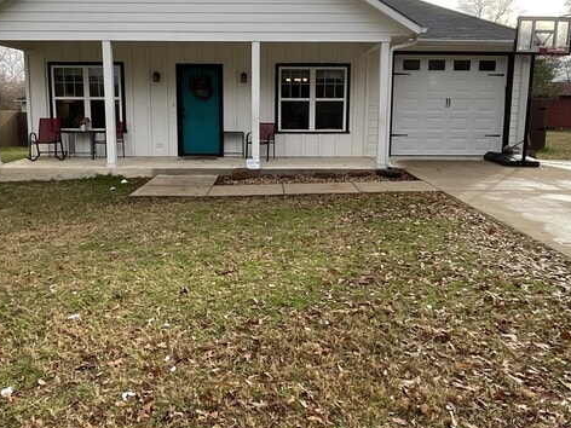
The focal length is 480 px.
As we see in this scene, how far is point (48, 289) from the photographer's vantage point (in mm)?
4204

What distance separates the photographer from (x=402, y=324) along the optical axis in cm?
358

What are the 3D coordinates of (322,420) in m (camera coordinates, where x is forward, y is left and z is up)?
(2.58, -0.18, -1.04)

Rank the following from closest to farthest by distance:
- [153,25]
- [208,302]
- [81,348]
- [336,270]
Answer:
1. [81,348]
2. [208,302]
3. [336,270]
4. [153,25]

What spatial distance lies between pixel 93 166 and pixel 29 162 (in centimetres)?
172

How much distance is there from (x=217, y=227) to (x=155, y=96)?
596 centimetres

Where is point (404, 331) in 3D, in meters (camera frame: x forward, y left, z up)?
(3.48, -0.83, -0.81)

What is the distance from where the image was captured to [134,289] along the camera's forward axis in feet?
13.8

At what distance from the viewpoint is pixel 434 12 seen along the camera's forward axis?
42.6 feet

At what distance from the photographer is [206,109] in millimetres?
11108

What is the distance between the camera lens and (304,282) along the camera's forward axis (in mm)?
4384

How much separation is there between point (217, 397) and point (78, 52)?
1015 centimetres

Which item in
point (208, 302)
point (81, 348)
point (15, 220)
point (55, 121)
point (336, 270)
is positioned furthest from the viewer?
point (55, 121)

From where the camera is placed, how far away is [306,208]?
722cm

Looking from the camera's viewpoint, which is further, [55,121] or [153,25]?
[55,121]

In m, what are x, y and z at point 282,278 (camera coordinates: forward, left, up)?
(4.47, 0.04, -0.57)

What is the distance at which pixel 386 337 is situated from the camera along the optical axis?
3.41 m

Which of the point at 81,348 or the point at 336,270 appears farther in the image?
the point at 336,270

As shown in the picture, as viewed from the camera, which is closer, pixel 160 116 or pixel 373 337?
pixel 373 337

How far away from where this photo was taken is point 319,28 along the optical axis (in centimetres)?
924

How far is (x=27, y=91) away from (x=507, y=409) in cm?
1144

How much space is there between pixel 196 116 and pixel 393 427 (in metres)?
9.63

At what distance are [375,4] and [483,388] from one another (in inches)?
312
